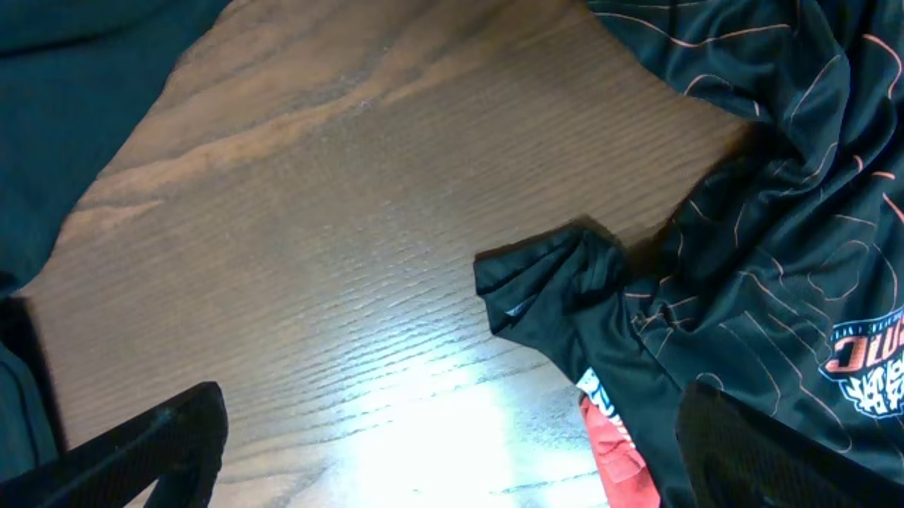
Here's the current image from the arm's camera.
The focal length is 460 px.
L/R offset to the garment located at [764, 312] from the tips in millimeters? That's 148 mm right.
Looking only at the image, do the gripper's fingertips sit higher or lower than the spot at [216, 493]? The gripper's fingertips are higher in the image.
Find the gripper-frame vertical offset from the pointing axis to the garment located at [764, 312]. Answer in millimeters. Go 43 mm down.
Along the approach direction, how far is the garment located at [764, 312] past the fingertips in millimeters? Estimated 112 mm.
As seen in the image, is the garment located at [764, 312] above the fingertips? Yes.
